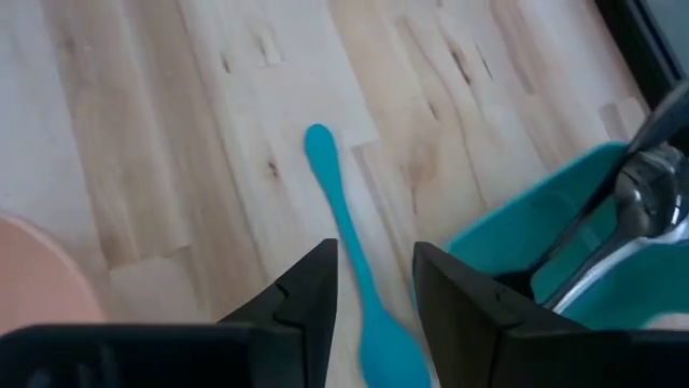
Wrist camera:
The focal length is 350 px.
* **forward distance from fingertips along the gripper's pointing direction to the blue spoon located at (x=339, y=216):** 4 inches.
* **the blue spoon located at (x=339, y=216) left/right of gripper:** Left.
